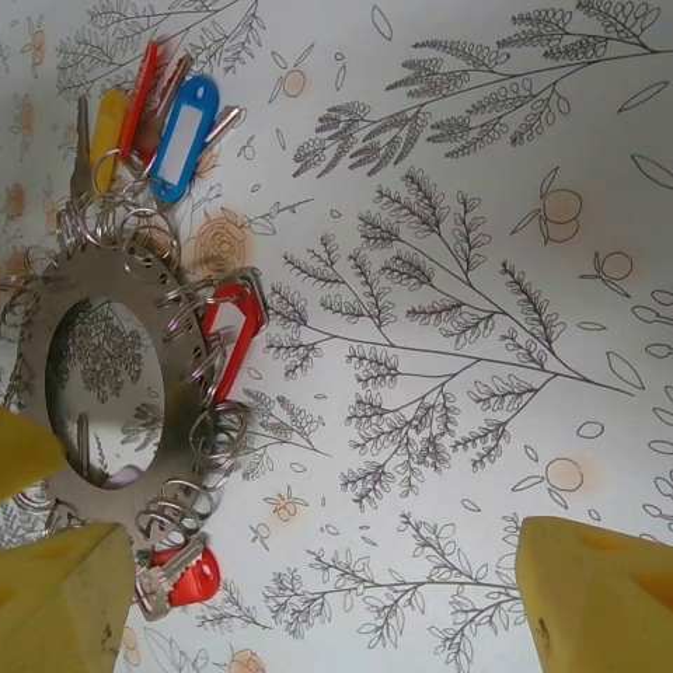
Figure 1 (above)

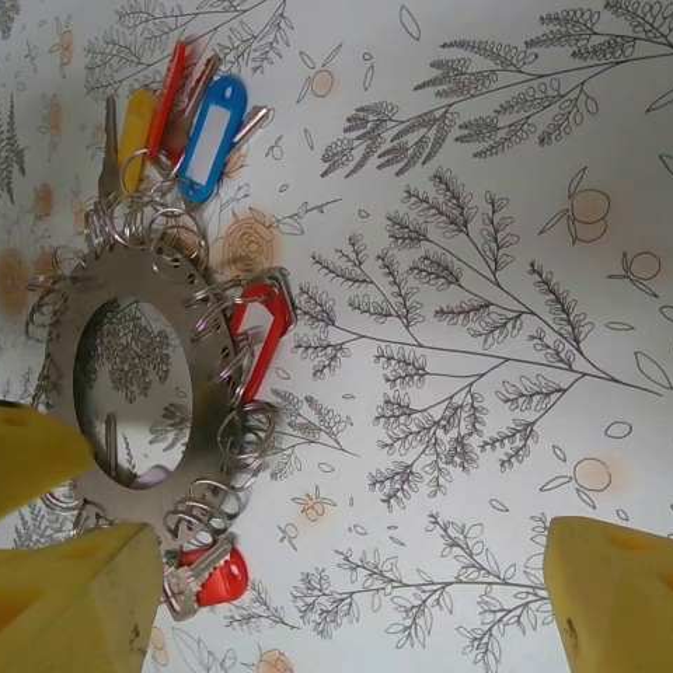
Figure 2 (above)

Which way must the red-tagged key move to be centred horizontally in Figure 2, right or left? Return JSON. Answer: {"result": "right"}
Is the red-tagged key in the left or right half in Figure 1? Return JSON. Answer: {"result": "left"}
